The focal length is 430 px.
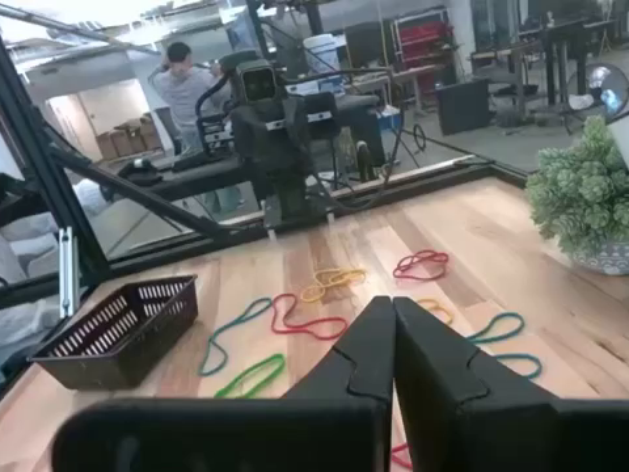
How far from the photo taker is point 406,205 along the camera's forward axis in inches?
29.18

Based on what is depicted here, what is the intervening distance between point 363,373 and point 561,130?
15.336ft

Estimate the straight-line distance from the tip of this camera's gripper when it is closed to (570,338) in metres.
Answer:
0.304

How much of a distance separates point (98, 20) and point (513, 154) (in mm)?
3777

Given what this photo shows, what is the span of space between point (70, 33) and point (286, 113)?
4.109 metres

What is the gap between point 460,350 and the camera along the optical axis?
0.072 meters

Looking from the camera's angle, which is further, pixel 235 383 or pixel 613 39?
pixel 613 39

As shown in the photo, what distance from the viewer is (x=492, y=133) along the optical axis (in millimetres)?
4507

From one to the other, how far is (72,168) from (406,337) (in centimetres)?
74.0

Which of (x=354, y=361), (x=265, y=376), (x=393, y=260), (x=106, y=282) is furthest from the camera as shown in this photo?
(x=106, y=282)

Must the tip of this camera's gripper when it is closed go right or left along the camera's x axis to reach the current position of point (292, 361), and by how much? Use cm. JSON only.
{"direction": "left", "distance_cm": 4.0}

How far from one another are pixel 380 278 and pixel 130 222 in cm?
58.7

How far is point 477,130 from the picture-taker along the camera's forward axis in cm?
452.4

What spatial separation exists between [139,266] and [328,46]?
1.085 m

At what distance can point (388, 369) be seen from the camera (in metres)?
0.067

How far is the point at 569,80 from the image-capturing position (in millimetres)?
4085

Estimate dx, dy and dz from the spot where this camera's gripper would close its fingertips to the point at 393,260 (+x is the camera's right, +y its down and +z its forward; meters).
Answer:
(0.084, 0.013, 0.444)

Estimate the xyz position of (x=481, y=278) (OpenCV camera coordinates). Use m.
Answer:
(0.185, 0.047, 0.455)

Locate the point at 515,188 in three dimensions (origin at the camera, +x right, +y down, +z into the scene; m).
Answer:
(0.336, -0.080, 0.680)

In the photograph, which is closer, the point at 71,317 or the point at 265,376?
the point at 265,376

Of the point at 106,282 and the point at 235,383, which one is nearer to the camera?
the point at 235,383

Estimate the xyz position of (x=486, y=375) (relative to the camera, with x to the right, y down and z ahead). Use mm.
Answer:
(27, 22, 63)

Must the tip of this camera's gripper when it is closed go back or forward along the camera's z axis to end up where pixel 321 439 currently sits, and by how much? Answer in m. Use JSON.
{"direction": "back", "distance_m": 0.072}

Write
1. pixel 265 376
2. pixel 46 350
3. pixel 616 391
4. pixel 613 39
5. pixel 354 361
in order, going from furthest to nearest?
1. pixel 613 39
2. pixel 46 350
3. pixel 265 376
4. pixel 616 391
5. pixel 354 361

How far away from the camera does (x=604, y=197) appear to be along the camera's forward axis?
0.332 metres

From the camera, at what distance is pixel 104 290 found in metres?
0.724

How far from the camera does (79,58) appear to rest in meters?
3.859
